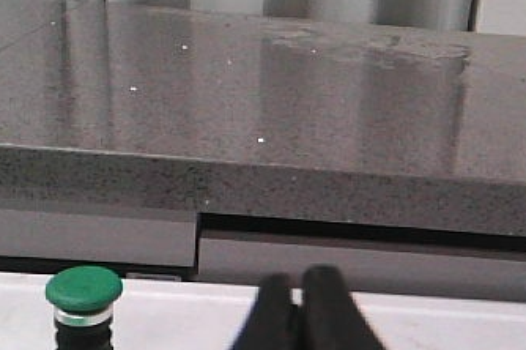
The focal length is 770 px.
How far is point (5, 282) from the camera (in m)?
0.543
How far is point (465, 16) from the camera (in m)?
1.165
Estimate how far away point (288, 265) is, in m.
0.571
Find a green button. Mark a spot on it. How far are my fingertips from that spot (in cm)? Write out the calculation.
Where the fingertips would meet: pixel (312, 330), depth ≈ 11.7 cm
Green button: pixel (82, 289), depth ≈ 39.7 cm
Forward = object depth - fingertip depth = 39.7 - 11.7 = 28.0 cm
Right of the fingertips ≈ -11.0 cm
Down from the fingertips ≈ 5.6 cm
Distance = √(forward² + right² + down²) = √(28.0² + (-11.0)² + 5.6²) = 30.6 cm
